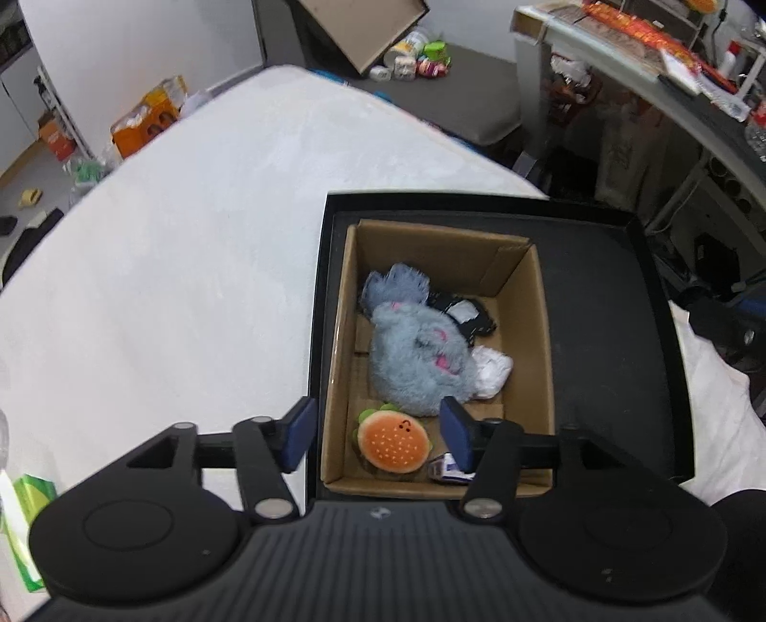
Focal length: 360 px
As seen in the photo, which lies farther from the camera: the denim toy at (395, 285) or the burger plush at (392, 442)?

The denim toy

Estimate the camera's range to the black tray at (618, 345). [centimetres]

34.2 centimetres

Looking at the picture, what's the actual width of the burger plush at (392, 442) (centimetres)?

6.1 centimetres

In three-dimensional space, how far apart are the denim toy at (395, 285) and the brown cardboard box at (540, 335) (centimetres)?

13.0 centimetres

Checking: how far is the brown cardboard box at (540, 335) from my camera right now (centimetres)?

25.0 centimetres

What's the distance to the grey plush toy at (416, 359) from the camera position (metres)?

0.261 metres

